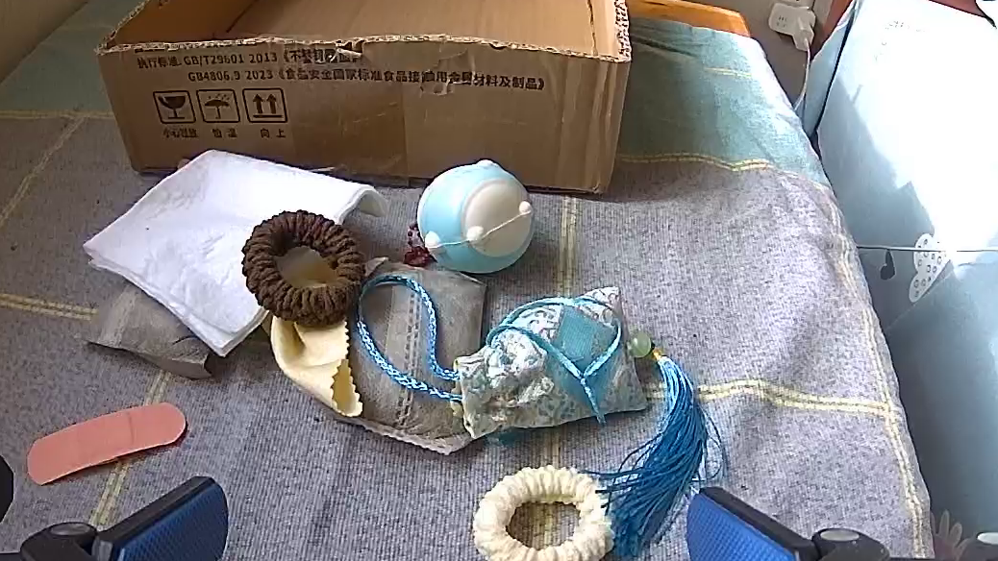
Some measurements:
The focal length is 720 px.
The side of the image the grey pouch near (134,325) must move toward to reach the brown scrunchie near (320,303) is the right.
The translation of the cardboard box near (395,42) that puts it where the brown scrunchie near (320,303) is, in camera coordinates, is 1 inch left, 4 inches down and 1 inch back.
The brown scrunchie near (320,303), as compared with the light blue round plush toy near (475,212), is found further to the left in the image.
Toward the light blue round plush toy near (475,212), the cardboard box near (395,42) must move in the image in this vertical direction: down.
The way the light blue round plush toy near (475,212) must go, vertically in the frame, to land at the grey pouch near (134,325) is down.
